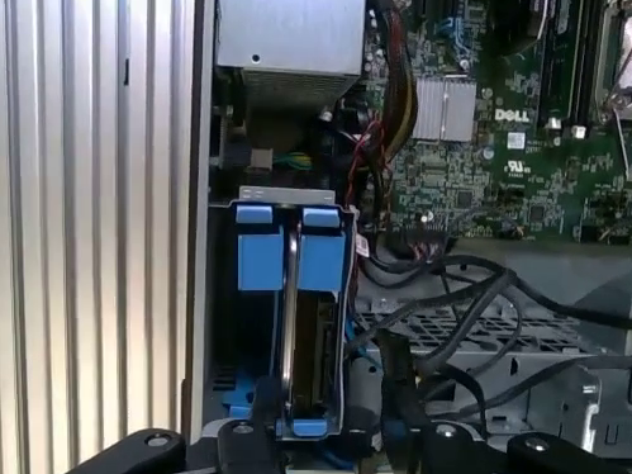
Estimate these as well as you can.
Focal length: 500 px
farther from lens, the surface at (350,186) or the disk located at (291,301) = The surface at (350,186)
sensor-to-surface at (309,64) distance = 216 mm
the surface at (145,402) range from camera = 387 mm
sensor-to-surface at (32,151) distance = 359 mm
